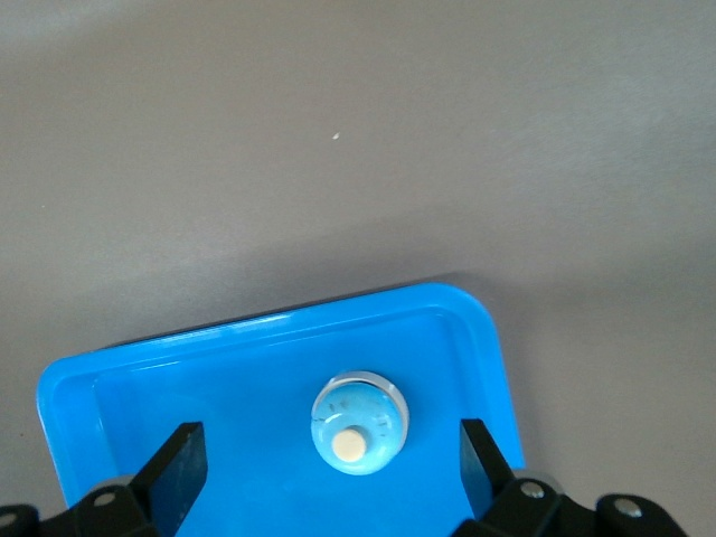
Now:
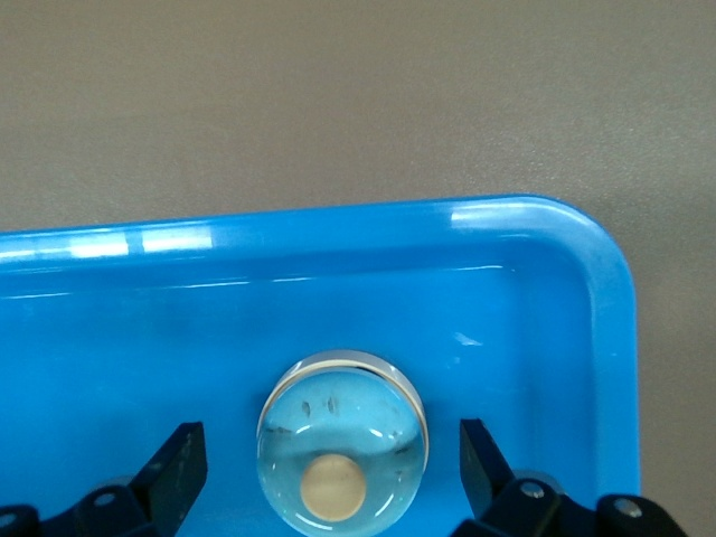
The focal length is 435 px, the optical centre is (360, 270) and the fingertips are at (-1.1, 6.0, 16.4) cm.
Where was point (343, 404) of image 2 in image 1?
[350, 403]
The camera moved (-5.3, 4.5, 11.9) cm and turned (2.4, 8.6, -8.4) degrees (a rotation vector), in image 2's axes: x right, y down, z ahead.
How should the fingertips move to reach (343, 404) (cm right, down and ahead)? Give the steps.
In image 1: (350, 403)
Lens distortion: small
Without the rotation = (350, 403) rotated by (-2.4, -8.6, 8.4) degrees = (262, 418)
Parallax in x = 262 - 343 = -81 px
Pixels from centre = 262 - 360 = -98 px
Depth = (focal length * move right - pixels from centre * move ahead) / parallax = (435 * (-5.3) - (-98) * 11.9) / (-81) = (-2305.5 - (-1166.2)) / (-81) = -1139.3 / (-81) = 14.1 cm
Right of the camera = (x - centre x) * depth / focal length = (343 - 360) * 14.1 / 435 = -0.6 cm
Down from the camera = (y - centre y) * depth / focal length = (404 - 270) * 14.1 / 435 = 4.3 cm
From the fingertips = (right, down, depth) - fingertips = (-0.6, 4.3, 14.1) - (-1.1, 6.0, 16.4) = (0.5, -1.7, -2.3) cm
Is that point where the fingertips would close? no
